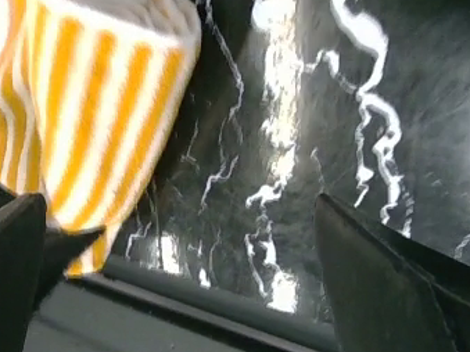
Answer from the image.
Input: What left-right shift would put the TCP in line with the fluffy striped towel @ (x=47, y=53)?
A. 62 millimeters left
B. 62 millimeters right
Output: A
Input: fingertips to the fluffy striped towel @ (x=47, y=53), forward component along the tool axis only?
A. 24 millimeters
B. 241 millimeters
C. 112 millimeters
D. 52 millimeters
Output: C
